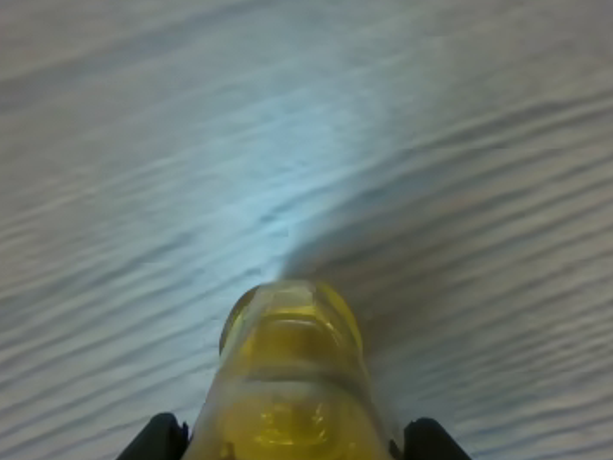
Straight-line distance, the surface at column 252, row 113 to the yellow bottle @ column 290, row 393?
roughly 18.4 cm

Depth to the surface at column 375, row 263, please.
Estimated at 24.5 cm.

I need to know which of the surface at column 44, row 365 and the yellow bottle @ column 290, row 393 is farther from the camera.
It would be the surface at column 44, row 365.

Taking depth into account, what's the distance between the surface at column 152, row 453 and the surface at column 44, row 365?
Just about 20.7 cm.

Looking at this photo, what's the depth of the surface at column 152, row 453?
It's about 7.9 cm away.

